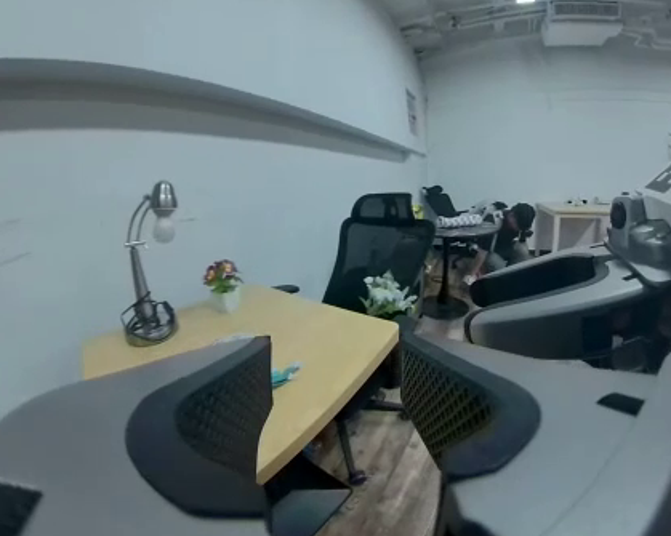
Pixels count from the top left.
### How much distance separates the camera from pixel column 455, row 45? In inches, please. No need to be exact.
94 in

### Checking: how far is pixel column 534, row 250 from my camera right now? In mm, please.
2789 mm

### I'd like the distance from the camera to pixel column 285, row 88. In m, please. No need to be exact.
0.94 m

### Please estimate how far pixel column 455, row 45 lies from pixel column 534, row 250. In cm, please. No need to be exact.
324 cm

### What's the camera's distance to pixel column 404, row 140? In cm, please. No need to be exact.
239 cm

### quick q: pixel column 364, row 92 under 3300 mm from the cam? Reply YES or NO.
YES

